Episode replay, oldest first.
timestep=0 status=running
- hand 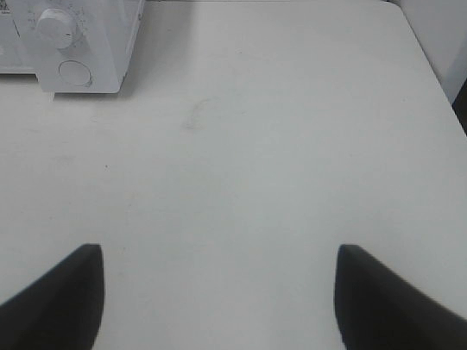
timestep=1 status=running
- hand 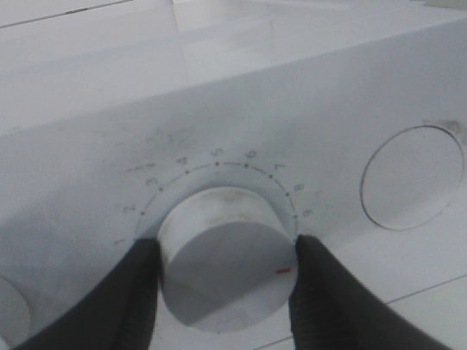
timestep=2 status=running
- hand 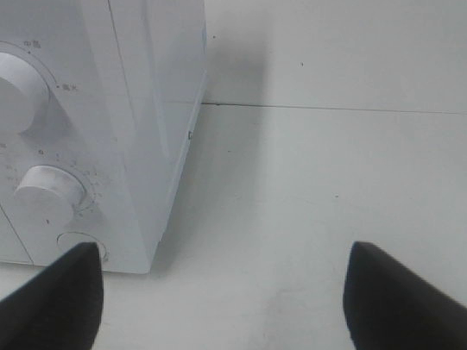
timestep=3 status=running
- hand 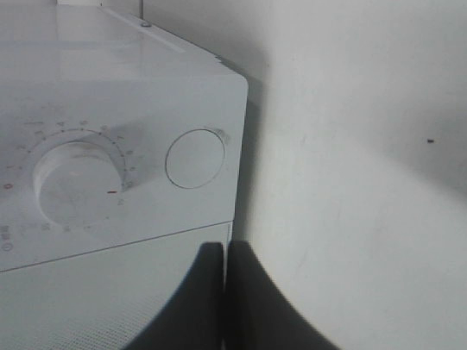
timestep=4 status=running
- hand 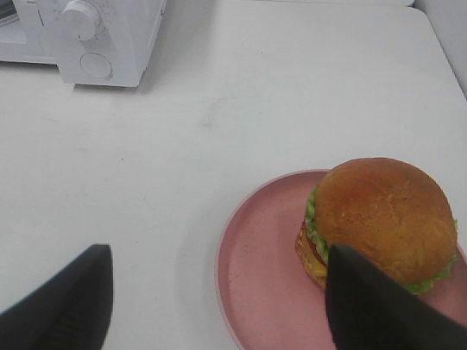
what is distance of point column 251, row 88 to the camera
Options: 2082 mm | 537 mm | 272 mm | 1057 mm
537 mm
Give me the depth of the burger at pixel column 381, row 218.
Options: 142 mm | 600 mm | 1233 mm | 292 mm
292 mm
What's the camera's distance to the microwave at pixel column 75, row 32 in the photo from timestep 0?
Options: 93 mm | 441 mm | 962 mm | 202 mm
441 mm
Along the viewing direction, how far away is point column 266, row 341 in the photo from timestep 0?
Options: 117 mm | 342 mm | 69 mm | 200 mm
342 mm
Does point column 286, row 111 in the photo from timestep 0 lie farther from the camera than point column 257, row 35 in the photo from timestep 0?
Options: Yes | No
No
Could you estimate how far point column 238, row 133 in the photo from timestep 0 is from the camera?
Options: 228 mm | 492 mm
492 mm
